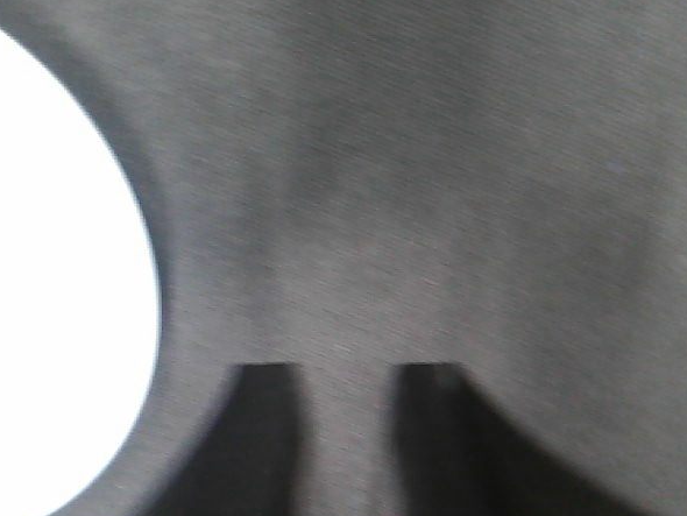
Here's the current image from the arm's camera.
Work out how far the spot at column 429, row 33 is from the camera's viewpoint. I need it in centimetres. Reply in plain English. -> Relative to the camera, the spot at column 429, row 33 sits at a depth of 17.6 cm.
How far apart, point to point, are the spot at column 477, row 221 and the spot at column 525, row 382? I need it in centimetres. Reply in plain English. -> Going straight from the spot at column 477, row 221 to the spot at column 525, row 382 covers 5.7 cm.
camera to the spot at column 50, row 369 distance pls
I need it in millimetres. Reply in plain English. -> From the viewpoint of this photo, the spot at column 50, row 369 is 200 mm away.
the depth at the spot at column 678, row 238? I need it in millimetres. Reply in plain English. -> The depth of the spot at column 678, row 238 is 185 mm.
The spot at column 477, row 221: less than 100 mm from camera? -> no
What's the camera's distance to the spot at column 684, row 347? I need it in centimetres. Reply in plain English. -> The spot at column 684, row 347 has a depth from the camera of 19.0 cm.
